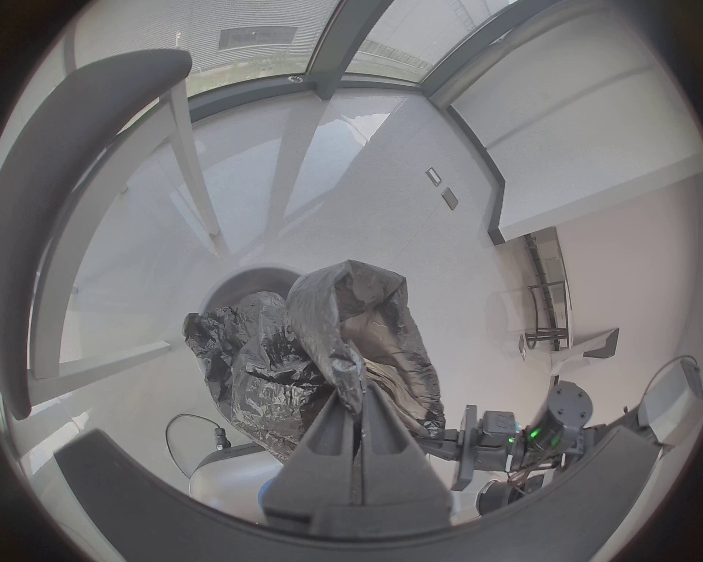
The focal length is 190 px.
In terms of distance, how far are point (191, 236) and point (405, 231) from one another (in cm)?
75.8

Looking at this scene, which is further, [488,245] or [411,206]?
[488,245]

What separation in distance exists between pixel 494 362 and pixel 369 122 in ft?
5.31

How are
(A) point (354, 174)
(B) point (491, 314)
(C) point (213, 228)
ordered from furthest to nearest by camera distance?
(B) point (491, 314)
(A) point (354, 174)
(C) point (213, 228)

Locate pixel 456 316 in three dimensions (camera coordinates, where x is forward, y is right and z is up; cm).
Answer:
(84.4, 51.1, -16.6)

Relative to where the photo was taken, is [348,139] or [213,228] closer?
[213,228]

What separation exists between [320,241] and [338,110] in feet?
2.46

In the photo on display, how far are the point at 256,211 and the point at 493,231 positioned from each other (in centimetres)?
152.4

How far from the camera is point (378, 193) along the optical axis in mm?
738

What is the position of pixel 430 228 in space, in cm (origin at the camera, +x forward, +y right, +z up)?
(85.9, 38.1, 26.3)

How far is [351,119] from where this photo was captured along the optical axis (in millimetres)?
766

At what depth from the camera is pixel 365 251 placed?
0.66 metres

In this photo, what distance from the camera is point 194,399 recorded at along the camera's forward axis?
1.118 ft

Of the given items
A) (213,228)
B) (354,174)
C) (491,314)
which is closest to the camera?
(213,228)

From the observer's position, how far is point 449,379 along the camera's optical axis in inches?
29.78

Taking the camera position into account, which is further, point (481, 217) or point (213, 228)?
point (481, 217)

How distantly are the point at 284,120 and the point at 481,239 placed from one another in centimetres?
133.7

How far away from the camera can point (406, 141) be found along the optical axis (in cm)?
94.0

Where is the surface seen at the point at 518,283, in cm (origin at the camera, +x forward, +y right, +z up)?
(143.9, 158.8, -0.3)

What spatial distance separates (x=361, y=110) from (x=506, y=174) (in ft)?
6.35

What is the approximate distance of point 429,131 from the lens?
114.0 centimetres

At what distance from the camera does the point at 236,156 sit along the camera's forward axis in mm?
490

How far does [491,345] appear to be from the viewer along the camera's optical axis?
995 mm
